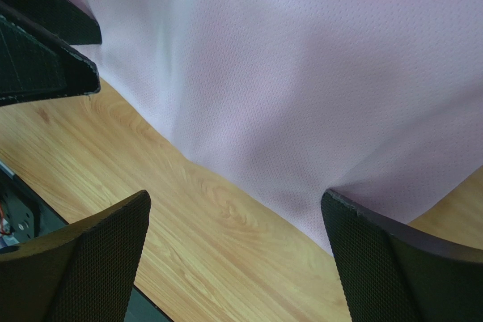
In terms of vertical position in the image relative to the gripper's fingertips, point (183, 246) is further down.
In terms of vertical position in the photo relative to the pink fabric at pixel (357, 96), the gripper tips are further down.
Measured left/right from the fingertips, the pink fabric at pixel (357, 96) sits 5.3 centimetres to the right.
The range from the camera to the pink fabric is 12.8 centimetres.
